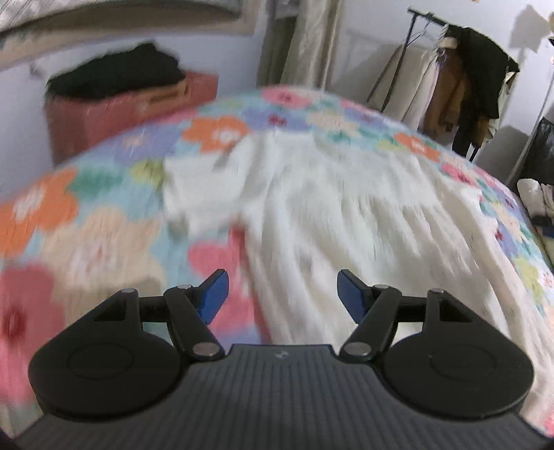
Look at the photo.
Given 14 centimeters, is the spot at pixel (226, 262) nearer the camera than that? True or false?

false

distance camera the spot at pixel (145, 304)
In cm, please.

8.6 centimeters

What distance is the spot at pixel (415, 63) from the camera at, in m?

0.890 meters

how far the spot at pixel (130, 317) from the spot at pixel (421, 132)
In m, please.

1.270 meters

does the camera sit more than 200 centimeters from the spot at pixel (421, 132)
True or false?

false

